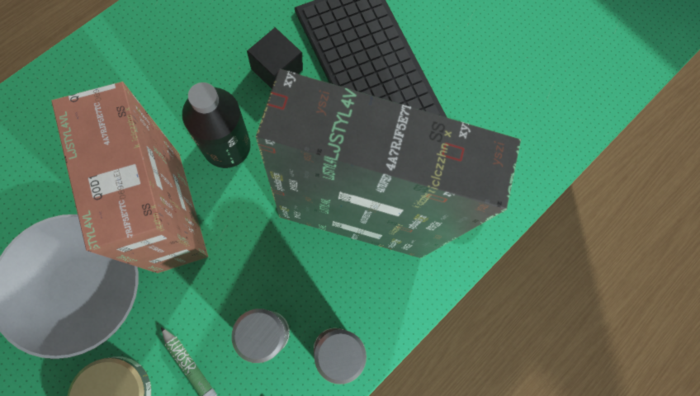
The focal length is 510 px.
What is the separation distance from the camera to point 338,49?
720 mm

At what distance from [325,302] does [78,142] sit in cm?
34.3

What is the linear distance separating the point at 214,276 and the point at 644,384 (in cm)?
115.2

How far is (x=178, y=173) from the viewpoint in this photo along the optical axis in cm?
62.8

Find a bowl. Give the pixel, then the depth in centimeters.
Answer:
[61,291], 62.7 centimeters

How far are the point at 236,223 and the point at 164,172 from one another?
0.149 meters

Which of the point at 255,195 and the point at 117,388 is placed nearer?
the point at 117,388

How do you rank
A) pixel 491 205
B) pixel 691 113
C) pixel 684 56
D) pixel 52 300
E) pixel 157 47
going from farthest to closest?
pixel 691 113
pixel 684 56
pixel 157 47
pixel 52 300
pixel 491 205

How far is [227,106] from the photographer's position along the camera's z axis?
0.571 m

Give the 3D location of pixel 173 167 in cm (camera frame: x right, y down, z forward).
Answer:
(-21.1, -3.6, 60.6)

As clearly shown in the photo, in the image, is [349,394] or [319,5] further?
[319,5]

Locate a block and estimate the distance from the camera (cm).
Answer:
[274, 56], 67.2 cm

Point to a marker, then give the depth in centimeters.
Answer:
(187, 365), 60.7 centimeters

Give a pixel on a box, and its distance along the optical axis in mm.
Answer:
(380, 167), 379 mm

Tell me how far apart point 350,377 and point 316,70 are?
0.429m

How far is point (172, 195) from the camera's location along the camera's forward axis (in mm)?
541

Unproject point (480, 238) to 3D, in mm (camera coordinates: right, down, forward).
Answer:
(177, 56, 688)

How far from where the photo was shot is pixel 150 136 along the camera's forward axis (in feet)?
1.729

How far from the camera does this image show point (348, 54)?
720mm

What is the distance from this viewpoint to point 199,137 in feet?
1.893

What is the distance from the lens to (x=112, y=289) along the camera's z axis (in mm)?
632
